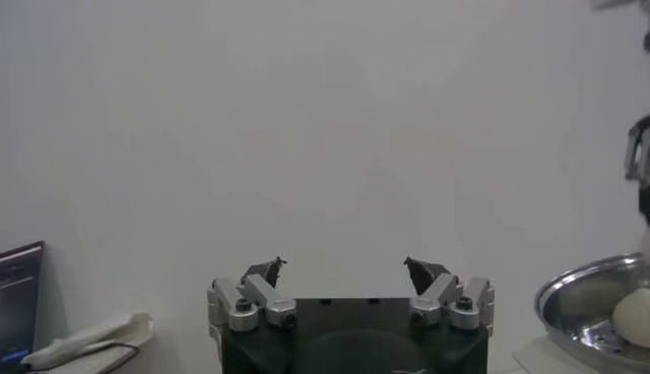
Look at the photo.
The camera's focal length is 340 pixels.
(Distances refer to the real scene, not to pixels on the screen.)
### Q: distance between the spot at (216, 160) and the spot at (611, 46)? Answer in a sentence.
The distance from the spot at (216, 160) to the spot at (611, 46) is 746 millimetres.

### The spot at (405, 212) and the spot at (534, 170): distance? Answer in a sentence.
The real-world distance between the spot at (405, 212) and the spot at (534, 170) is approximately 244 millimetres.

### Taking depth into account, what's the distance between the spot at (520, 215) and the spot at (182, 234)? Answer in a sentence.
The Euclidean distance from the spot at (520, 215) to the spot at (182, 234) measures 648 millimetres.

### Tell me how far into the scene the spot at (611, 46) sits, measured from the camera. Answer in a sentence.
The distance from the camera to the spot at (611, 46) is 581 millimetres.

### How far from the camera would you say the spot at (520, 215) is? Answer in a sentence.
Seen from the camera, the spot at (520, 215) lies at a depth of 606 millimetres.

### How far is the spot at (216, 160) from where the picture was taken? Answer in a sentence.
The distance between the lens and the spot at (216, 160) is 654 millimetres.

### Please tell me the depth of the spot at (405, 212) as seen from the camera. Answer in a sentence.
The spot at (405, 212) lies at roughly 625 millimetres from the camera.

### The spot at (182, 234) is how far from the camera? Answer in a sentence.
From where the picture was taken, the spot at (182, 234) is about 668 millimetres away.

